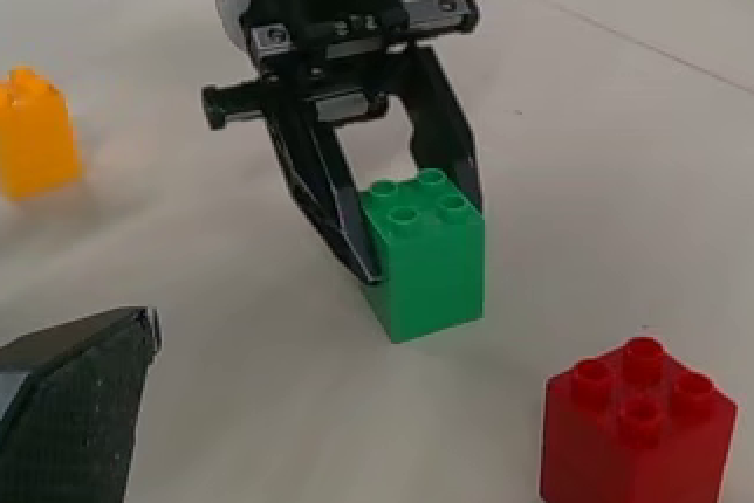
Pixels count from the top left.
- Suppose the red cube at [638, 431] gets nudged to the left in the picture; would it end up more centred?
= yes
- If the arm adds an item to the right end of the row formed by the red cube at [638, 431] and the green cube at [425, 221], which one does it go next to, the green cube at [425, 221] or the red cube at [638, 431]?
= the red cube
